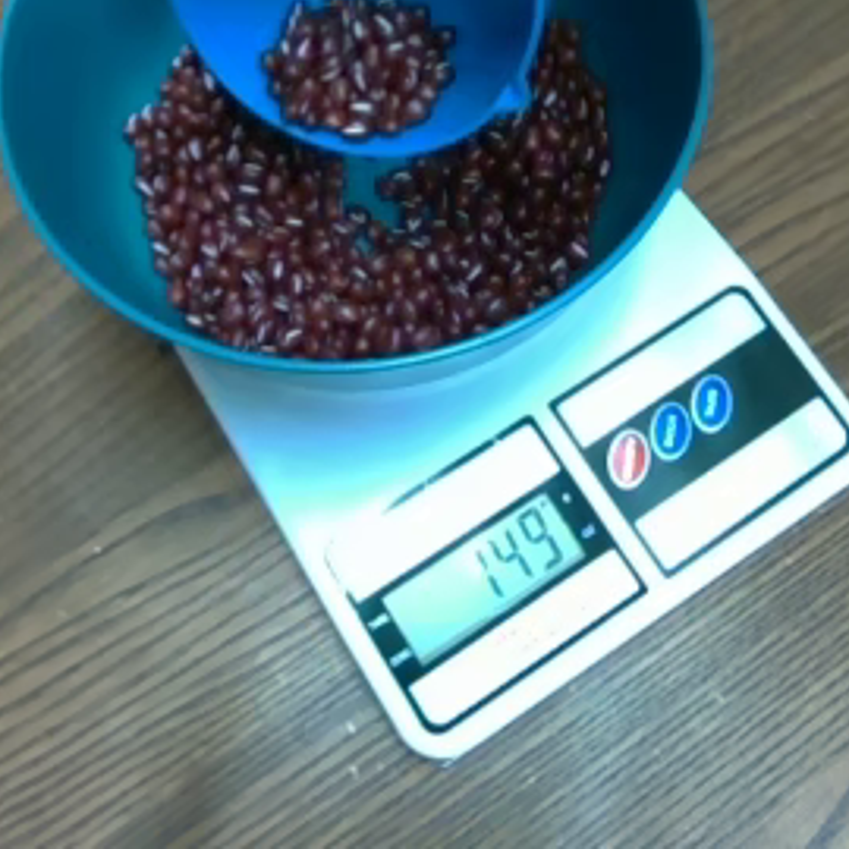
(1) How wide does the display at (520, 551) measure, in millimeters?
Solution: Just about 20 mm.
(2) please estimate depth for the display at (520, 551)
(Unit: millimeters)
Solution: I'd say 272 mm.
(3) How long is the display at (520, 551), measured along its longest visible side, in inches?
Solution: 2.0 in end to end.
